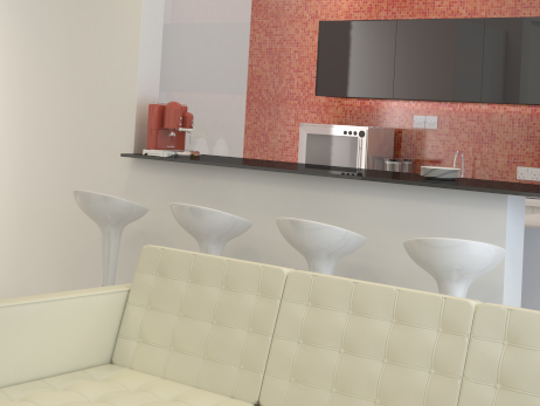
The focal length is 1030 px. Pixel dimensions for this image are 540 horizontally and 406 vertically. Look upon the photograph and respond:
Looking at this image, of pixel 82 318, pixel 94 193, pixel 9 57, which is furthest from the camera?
pixel 9 57

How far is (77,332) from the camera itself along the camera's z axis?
4.20 m

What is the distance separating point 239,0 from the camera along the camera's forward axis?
24.1ft

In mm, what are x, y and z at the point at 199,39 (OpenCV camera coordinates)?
(-489, -1126, 7070)

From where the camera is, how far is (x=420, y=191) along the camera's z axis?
5.17 metres

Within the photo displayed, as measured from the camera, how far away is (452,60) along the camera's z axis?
812 centimetres

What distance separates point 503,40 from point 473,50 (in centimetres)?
26

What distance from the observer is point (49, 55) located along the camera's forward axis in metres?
6.98

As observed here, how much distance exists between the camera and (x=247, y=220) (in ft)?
17.9

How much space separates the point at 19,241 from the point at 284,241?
91.6 inches

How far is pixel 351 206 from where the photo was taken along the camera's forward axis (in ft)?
17.8

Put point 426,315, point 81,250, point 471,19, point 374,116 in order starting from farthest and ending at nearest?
point 374,116
point 471,19
point 81,250
point 426,315

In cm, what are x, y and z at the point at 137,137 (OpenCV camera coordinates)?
(-83, -41, 649)

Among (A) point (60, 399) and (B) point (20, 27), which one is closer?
(A) point (60, 399)

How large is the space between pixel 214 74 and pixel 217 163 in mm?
1502

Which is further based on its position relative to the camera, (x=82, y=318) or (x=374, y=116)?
(x=374, y=116)

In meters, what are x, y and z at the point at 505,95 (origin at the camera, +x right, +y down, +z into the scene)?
(1.80, -0.82, 7.85)

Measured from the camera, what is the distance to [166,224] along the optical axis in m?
6.30

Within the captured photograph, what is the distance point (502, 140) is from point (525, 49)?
2.81 feet

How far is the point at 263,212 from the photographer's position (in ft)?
19.1

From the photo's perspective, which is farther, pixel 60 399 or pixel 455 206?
pixel 455 206

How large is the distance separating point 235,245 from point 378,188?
1.02 m

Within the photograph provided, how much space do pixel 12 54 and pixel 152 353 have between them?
369 cm
